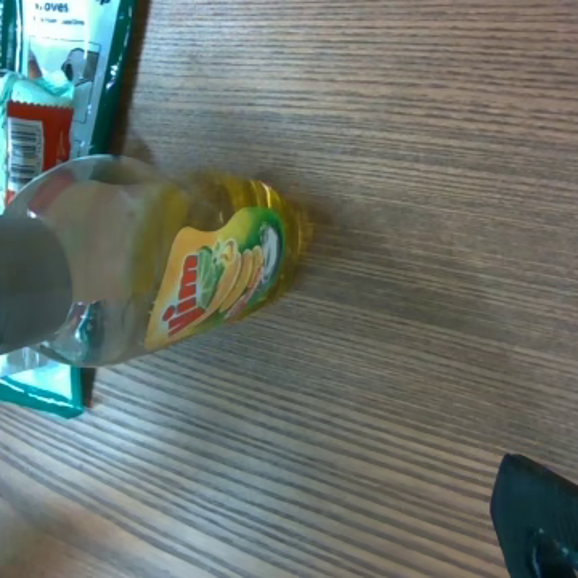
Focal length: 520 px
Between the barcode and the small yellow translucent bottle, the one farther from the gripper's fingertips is the barcode.
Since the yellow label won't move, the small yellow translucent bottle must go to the right in the image to meet it.
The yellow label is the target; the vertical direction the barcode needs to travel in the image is down.
